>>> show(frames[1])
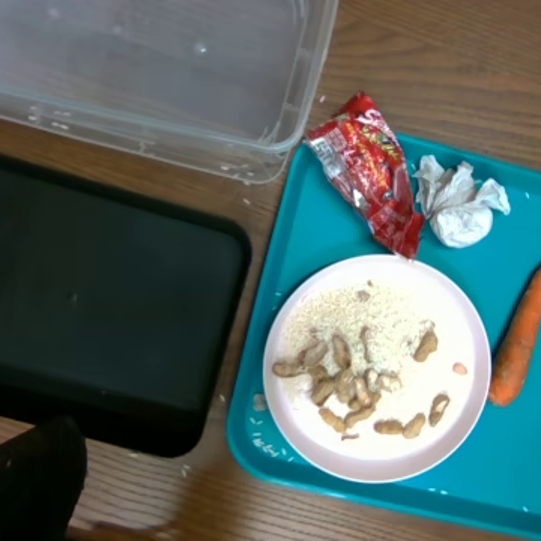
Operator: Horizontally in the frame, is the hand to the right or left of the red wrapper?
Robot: left
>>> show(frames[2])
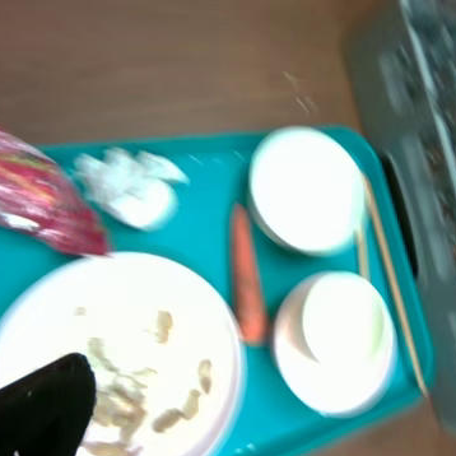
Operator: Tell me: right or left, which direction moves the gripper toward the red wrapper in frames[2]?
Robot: left
